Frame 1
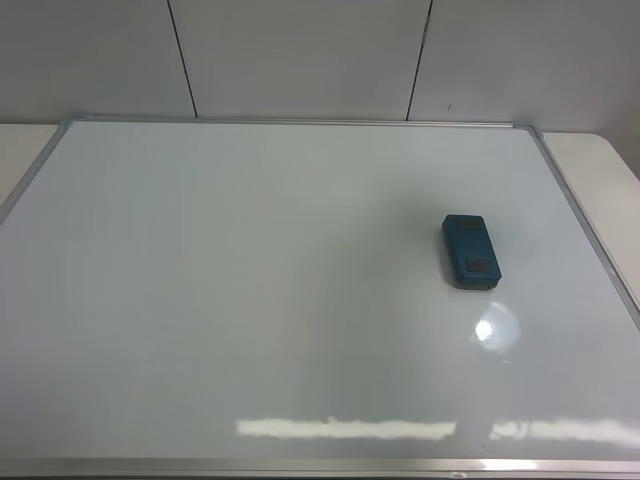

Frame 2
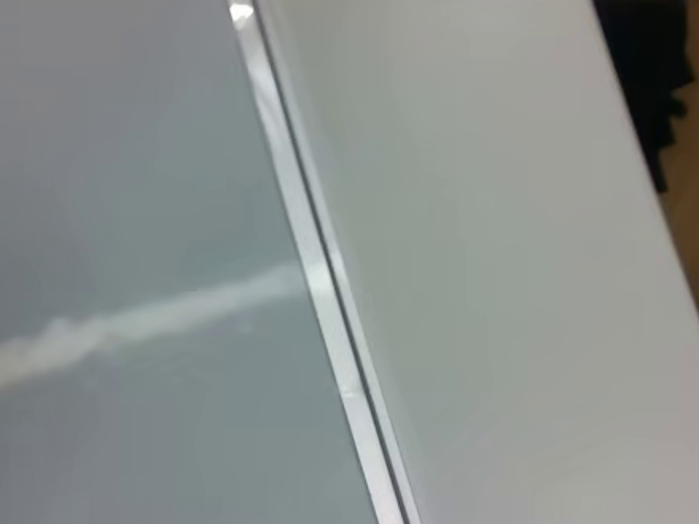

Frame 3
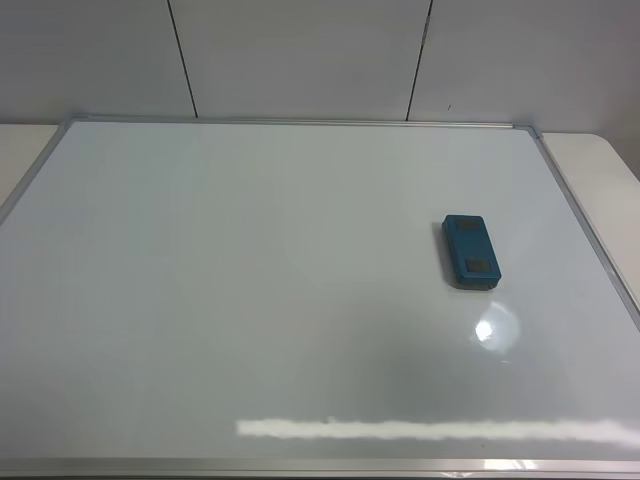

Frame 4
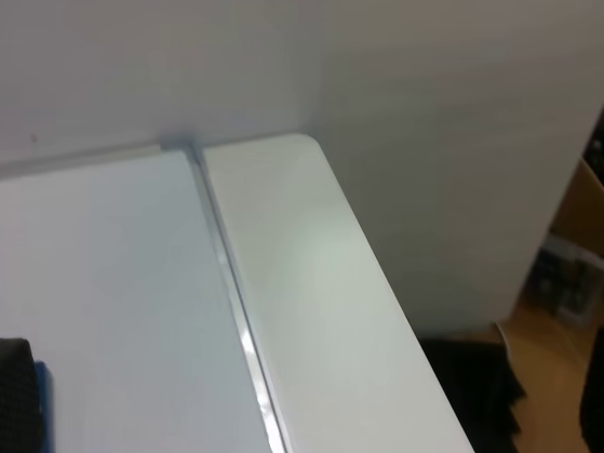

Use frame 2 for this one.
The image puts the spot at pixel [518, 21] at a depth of 40cm.
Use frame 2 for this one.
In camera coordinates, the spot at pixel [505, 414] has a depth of 37cm.
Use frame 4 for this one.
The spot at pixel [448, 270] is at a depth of 108cm.
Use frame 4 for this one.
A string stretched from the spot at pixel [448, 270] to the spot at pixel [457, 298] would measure 12cm.
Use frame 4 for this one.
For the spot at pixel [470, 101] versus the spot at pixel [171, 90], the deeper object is the spot at pixel [470, 101].
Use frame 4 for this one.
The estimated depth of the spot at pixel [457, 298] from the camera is 118cm.
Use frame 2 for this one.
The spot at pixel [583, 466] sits 37cm from the camera.
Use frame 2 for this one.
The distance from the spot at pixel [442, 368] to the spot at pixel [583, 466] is 6cm.
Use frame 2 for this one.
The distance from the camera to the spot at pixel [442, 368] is 37cm.
